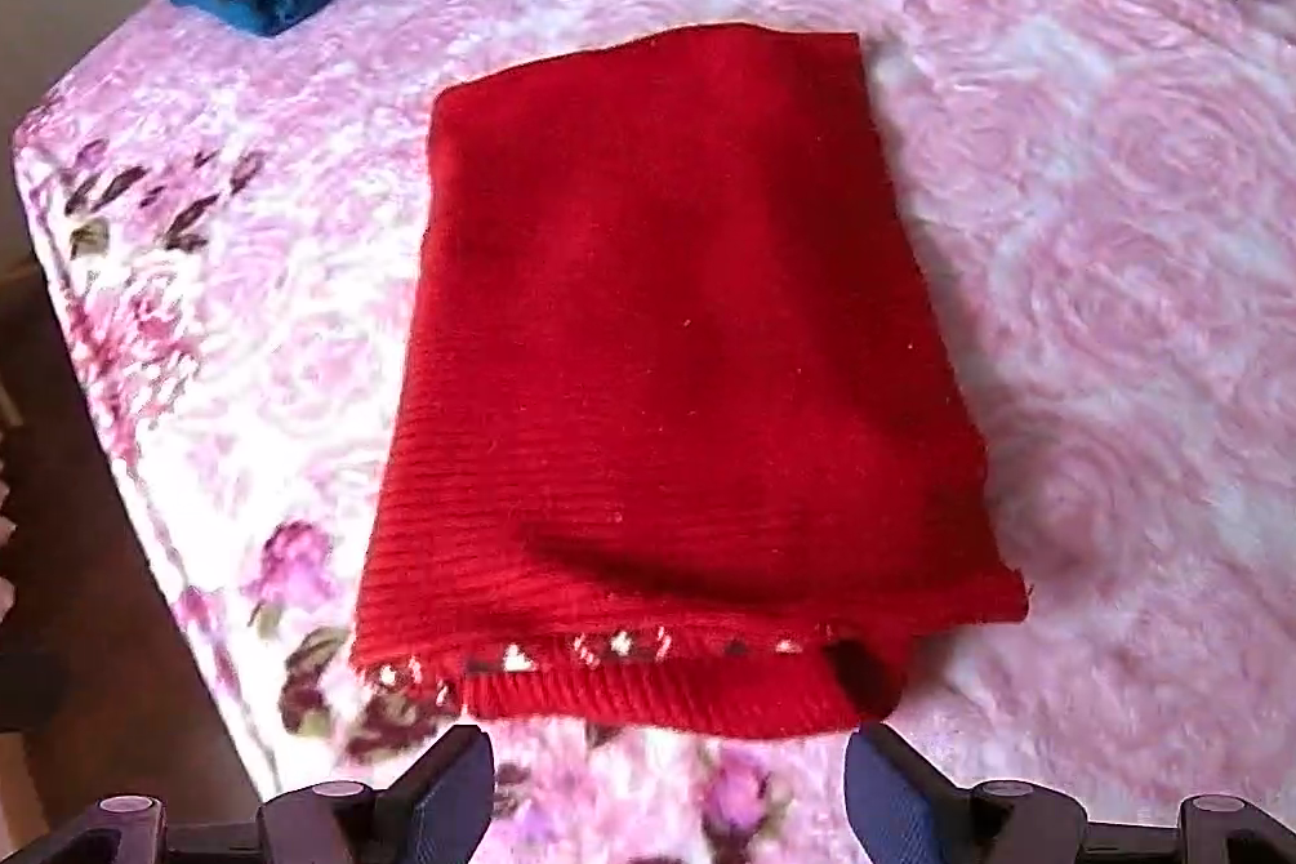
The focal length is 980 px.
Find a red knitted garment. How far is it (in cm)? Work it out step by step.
Pixel: (676, 384)
Edge pixels: (405, 358), (964, 397)
Size in pixels = √((964 − 405)² + (397 − 358)²) = 560 px
Real size ≈ 26.4 cm
Distance = focal length × real size / size in pixels = 980 × 26.4 / 560 = 46.2 cm
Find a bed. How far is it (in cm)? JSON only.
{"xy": [1242, 423], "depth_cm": 40.3}
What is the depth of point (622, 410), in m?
0.429
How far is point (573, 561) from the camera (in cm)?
40.0
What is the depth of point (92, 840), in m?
0.081
